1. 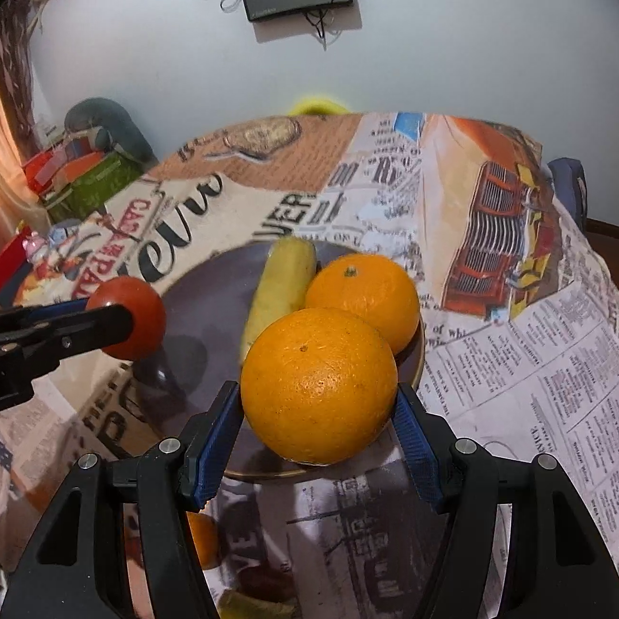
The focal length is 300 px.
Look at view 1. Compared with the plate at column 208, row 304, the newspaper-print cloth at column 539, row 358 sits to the right in the photo.
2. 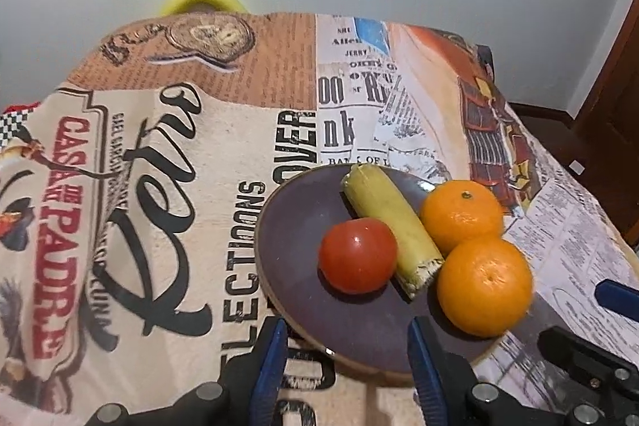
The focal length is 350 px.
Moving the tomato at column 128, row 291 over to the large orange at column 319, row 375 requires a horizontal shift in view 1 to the right.
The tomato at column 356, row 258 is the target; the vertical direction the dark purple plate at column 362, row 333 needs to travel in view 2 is up.
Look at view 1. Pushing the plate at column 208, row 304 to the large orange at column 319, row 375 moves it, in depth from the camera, closer
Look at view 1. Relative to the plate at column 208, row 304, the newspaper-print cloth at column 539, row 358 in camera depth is closer.
